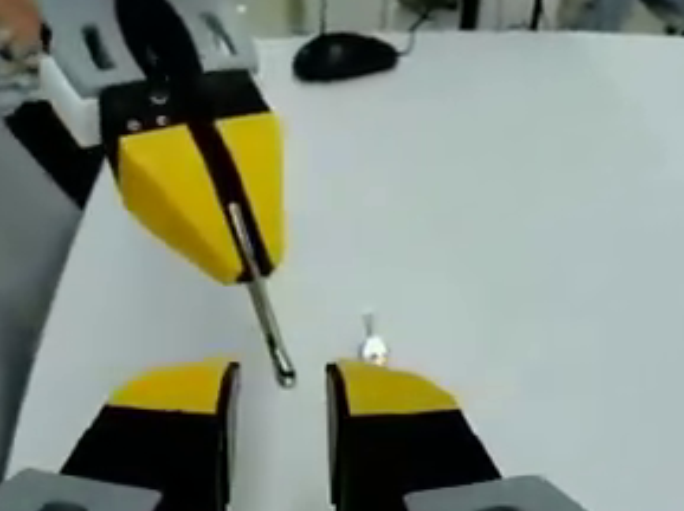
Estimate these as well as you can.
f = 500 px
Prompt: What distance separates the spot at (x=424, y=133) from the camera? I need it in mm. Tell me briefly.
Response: Seen from the camera, the spot at (x=424, y=133) lies at a depth of 422 mm.

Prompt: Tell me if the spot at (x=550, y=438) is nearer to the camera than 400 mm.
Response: Yes

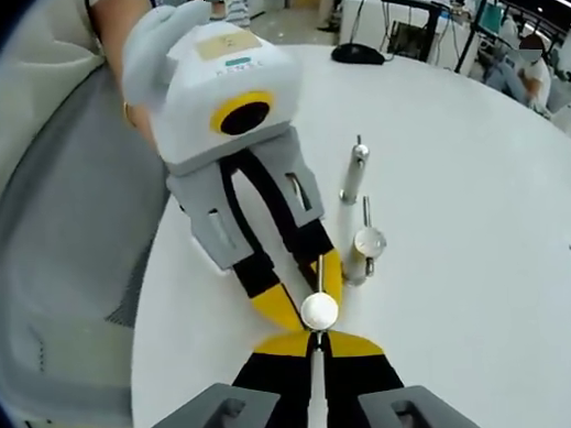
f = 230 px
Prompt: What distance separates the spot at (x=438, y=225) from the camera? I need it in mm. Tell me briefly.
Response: Seen from the camera, the spot at (x=438, y=225) lies at a depth of 196 mm.

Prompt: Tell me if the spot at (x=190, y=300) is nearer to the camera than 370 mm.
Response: Yes

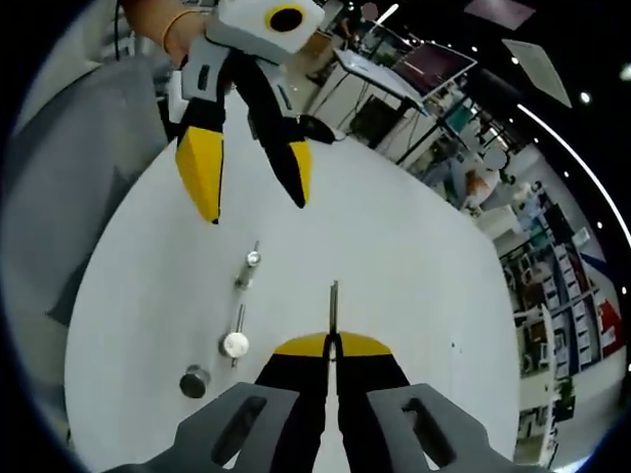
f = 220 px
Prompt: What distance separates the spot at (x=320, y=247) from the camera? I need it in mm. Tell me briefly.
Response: Seen from the camera, the spot at (x=320, y=247) lies at a depth of 301 mm.

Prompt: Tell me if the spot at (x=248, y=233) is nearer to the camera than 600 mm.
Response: Yes

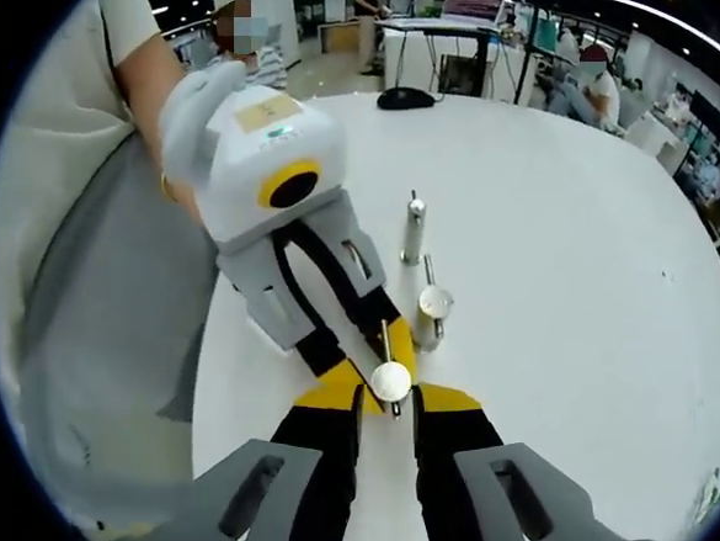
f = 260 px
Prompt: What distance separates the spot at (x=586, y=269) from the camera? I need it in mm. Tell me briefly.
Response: Seen from the camera, the spot at (x=586, y=269) lies at a depth of 204 mm.

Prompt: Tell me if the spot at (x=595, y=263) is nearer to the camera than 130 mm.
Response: No

